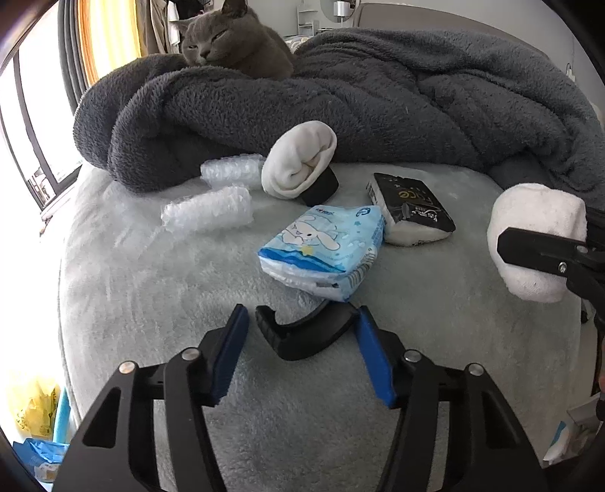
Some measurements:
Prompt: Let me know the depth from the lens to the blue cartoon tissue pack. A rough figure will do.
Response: I'd say 12 cm.

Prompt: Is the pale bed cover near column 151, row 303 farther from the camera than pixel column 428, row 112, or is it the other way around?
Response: Pixel column 428, row 112, it's more distant.

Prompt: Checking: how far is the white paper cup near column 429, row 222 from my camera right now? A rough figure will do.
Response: This photo doesn't show any white paper cup.

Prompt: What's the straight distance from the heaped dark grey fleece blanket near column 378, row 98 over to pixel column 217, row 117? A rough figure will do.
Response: About 18 cm apart.

